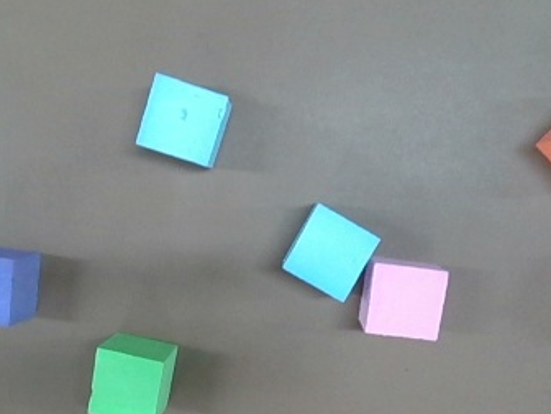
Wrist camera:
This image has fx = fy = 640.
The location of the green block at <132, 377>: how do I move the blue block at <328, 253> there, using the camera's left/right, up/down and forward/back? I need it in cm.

Left: 16 centimetres; down: 10 centimetres; forward: 0 centimetres

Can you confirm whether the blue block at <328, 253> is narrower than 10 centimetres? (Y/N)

Y

